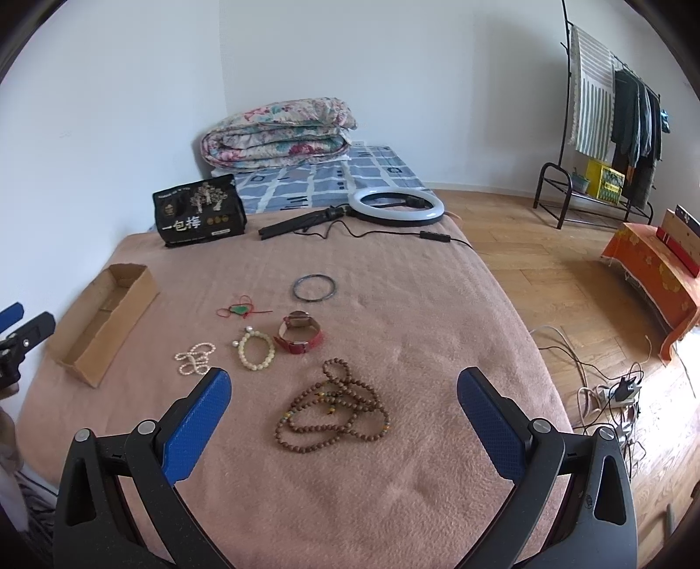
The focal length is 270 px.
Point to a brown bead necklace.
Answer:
(334, 409)

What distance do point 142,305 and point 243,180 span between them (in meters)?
0.821

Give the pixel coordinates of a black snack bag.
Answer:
(199, 210)

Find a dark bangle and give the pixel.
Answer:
(315,286)

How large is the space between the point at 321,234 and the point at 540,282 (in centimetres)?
92.9

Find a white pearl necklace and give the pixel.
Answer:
(195,357)

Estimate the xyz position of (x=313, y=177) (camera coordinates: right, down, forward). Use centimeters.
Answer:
(-12.0, -44.5, 98.2)

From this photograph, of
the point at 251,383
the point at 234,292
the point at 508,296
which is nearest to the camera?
the point at 251,383

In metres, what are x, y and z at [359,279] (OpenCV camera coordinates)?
(0.025, -0.020, 0.450)

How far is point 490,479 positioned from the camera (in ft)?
0.643

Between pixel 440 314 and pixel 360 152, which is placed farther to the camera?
pixel 360 152

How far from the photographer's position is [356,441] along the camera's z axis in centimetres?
24.7

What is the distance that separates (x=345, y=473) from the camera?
0.220 metres

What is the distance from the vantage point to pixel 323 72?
1202 mm

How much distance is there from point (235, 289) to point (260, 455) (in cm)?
29.6

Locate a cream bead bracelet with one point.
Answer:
(255, 349)

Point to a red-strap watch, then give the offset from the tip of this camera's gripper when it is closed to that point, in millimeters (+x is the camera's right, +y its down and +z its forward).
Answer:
[299, 334], offset (-62, 22, 235)

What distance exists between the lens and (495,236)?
1.199m

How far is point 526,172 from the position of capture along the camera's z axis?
154.4 cm

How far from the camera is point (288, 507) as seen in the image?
19.2cm

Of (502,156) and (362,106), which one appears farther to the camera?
(502,156)

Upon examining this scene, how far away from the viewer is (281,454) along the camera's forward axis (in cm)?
23.6

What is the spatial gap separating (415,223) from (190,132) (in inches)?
44.89
